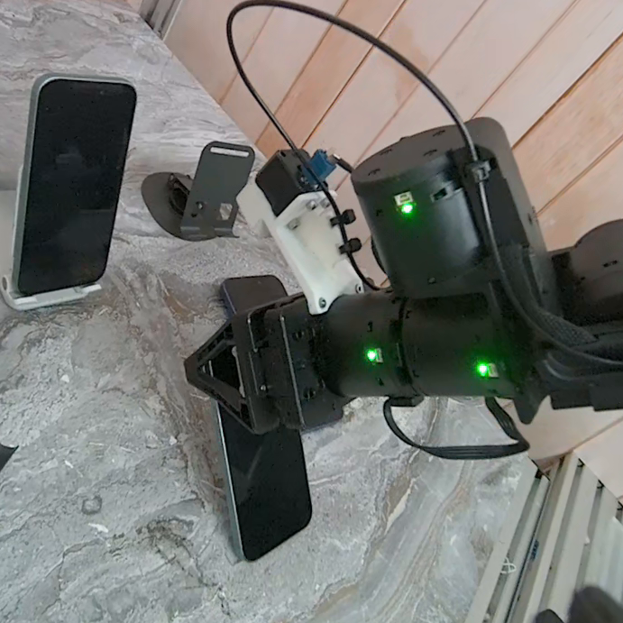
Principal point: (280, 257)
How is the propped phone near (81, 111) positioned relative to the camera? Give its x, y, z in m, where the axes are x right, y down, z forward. (-0.116, -0.099, 0.381)
